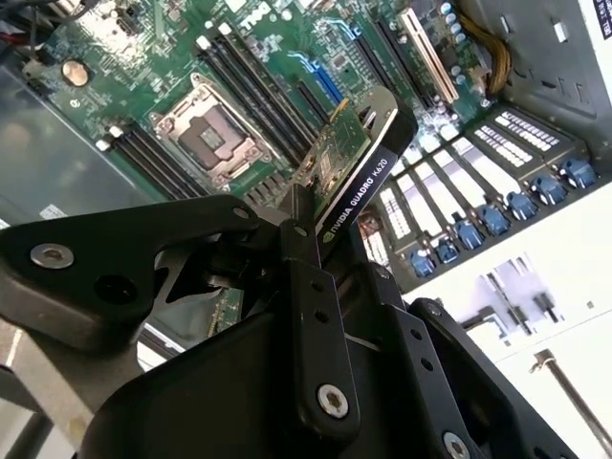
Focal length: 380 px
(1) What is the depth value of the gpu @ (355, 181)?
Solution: ~0.126 meters.
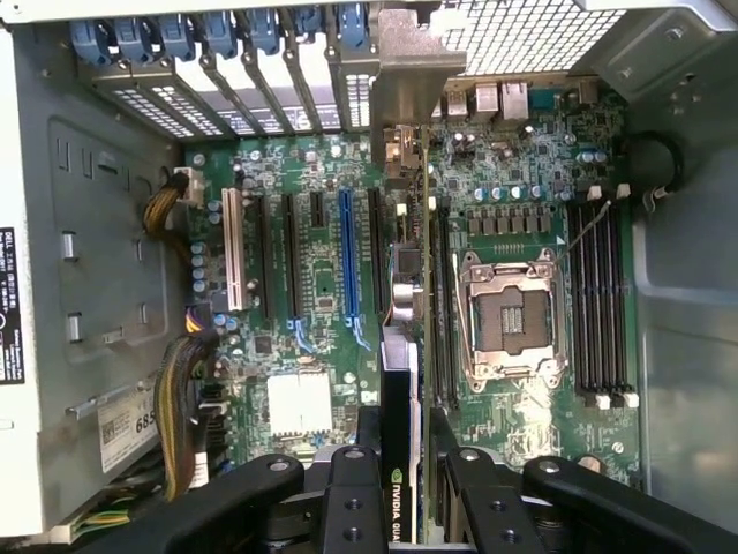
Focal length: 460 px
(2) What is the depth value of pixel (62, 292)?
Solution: ~0.206 meters.
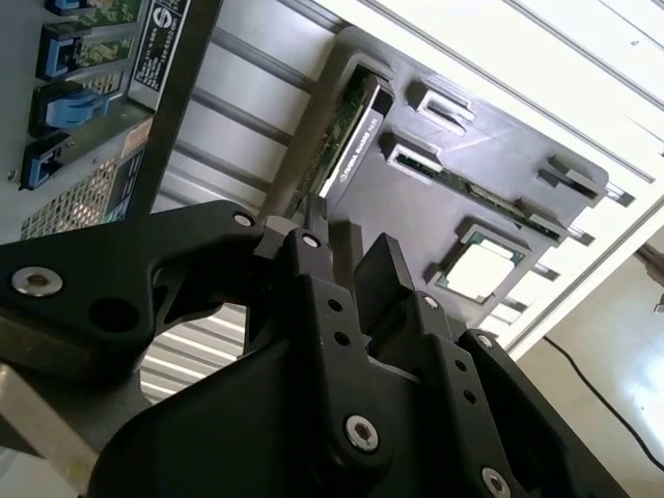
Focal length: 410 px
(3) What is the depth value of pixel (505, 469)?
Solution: ~0.069 meters.
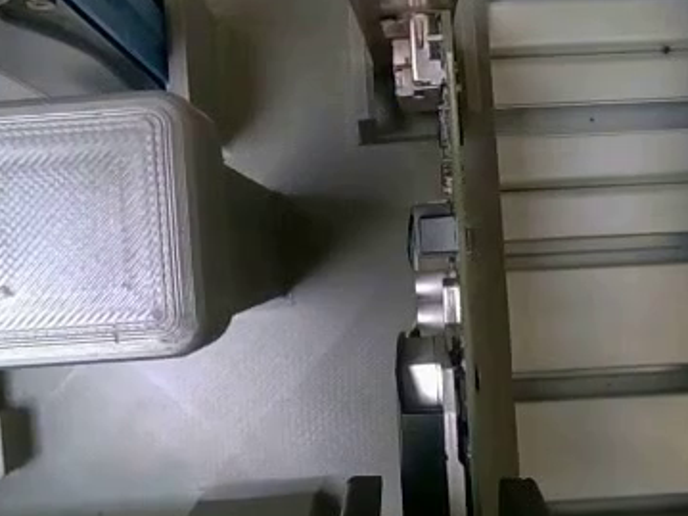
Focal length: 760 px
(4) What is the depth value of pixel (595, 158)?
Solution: ~0.220 meters.
